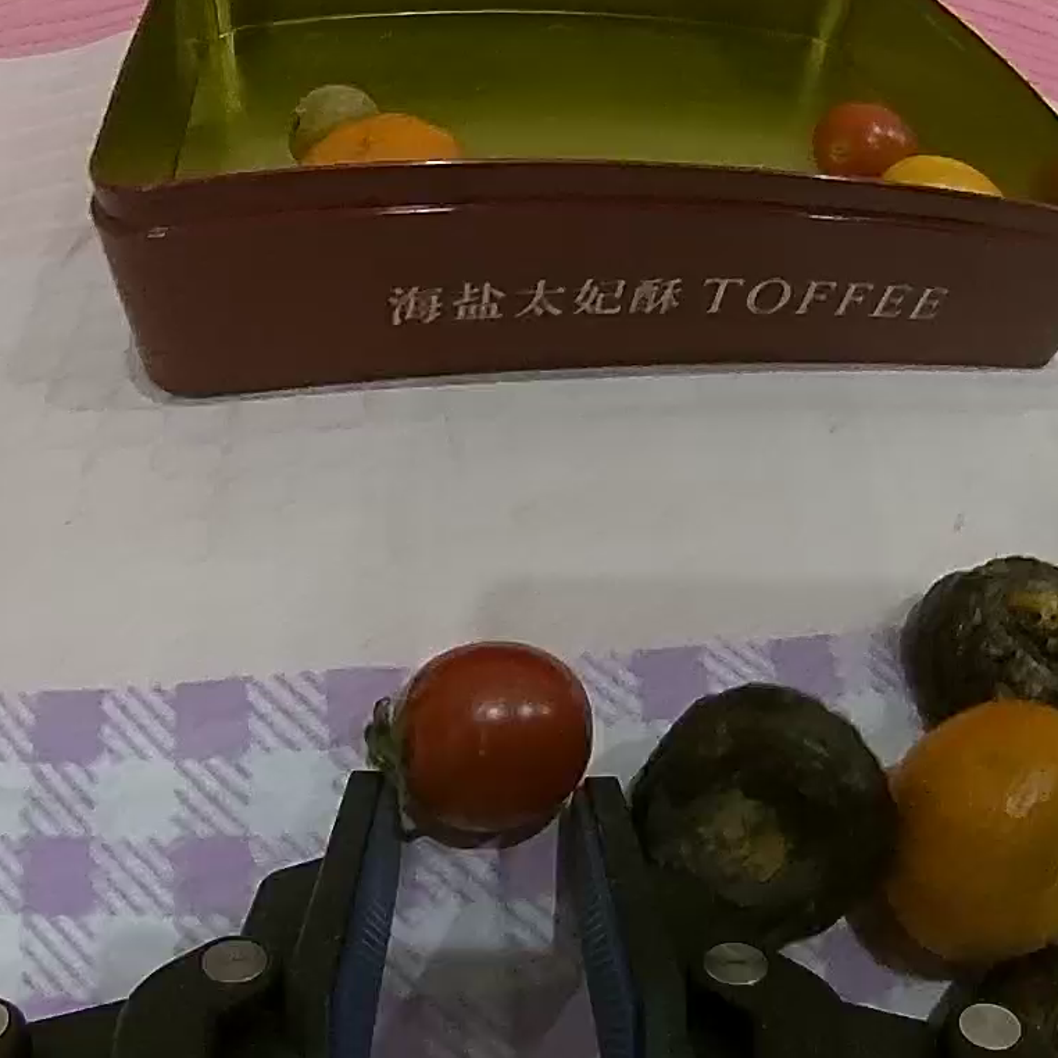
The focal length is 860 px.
Query: Turned upside down by a half turn, would the image show the round orange at <1005, 828> in its right half?
Result: No
Query: Say someone nudges the round orange at <1005, 828> straight toward the middle of the picture. Would it slide left or right?
Result: Left
